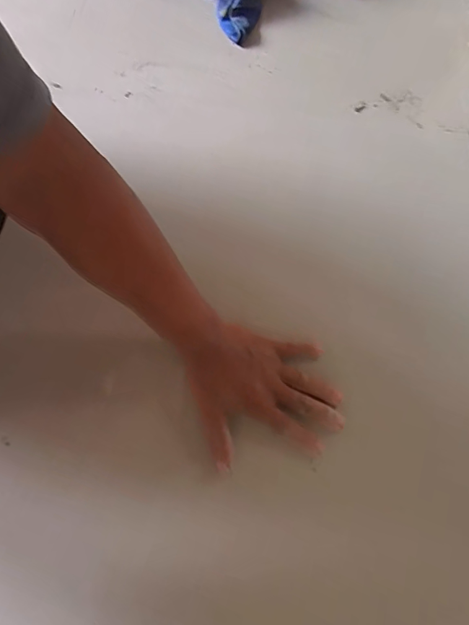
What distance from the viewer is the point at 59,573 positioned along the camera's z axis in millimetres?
380

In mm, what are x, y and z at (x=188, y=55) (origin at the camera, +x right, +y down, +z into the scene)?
(-71, -394, 586)

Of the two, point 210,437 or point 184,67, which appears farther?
point 184,67

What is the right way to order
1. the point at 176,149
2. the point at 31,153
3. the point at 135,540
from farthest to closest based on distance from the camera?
the point at 176,149 → the point at 135,540 → the point at 31,153

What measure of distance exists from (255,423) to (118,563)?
0.174 metres

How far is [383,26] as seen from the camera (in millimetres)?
621

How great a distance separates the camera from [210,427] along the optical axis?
1.327 ft

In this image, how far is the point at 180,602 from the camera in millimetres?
377

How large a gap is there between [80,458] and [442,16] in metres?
0.819

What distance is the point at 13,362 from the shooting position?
0.405m

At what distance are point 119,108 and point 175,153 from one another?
105 mm

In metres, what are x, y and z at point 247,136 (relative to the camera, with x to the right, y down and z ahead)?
(0.018, -0.250, 0.560)

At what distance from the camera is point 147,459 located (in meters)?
0.407

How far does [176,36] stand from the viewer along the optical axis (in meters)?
0.603

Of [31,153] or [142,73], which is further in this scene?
[142,73]

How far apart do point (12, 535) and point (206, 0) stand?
776 millimetres

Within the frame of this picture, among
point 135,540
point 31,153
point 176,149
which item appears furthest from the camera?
point 176,149

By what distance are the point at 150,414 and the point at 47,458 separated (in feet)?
0.361

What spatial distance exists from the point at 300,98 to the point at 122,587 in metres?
0.623

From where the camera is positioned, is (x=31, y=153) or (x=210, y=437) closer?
(x=31, y=153)

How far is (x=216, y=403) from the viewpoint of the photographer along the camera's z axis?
402 millimetres

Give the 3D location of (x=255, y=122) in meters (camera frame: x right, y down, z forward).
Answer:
(0.030, -0.272, 0.566)

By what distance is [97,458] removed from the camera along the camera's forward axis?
40.7cm
